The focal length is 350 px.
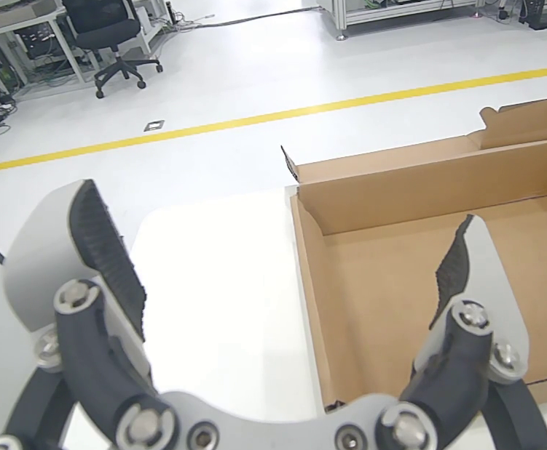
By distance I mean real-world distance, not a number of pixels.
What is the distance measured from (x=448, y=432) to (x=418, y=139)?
1824 millimetres

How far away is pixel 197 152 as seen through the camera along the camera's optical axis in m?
1.952

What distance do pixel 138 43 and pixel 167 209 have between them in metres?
3.346

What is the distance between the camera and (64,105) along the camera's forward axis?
286.6cm

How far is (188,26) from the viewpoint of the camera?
3817mm

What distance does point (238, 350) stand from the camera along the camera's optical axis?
0.339m

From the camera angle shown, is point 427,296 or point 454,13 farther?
point 454,13

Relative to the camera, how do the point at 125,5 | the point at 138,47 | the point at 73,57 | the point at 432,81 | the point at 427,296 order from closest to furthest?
1. the point at 427,296
2. the point at 432,81
3. the point at 125,5
4. the point at 73,57
5. the point at 138,47

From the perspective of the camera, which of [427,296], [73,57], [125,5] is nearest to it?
[427,296]

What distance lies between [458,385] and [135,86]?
3.294m

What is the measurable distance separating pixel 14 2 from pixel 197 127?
8.534 feet

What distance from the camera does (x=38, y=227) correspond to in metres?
0.091

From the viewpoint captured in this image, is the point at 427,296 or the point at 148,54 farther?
the point at 148,54

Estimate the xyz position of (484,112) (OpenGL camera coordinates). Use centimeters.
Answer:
(35.0, 18.6, -55.3)

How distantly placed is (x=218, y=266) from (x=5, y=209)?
2071 mm

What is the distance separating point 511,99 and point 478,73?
356mm

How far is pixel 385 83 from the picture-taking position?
2.139 meters

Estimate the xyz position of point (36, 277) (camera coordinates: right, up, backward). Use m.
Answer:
(-0.058, -0.013, -0.085)

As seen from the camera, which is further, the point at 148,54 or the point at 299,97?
the point at 148,54

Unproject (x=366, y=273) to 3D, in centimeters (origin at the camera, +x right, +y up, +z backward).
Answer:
(9.5, -5.0, -35.9)

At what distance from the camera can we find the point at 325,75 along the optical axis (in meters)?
2.362

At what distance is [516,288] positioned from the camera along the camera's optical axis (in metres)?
0.315

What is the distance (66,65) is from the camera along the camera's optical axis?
349.0 cm
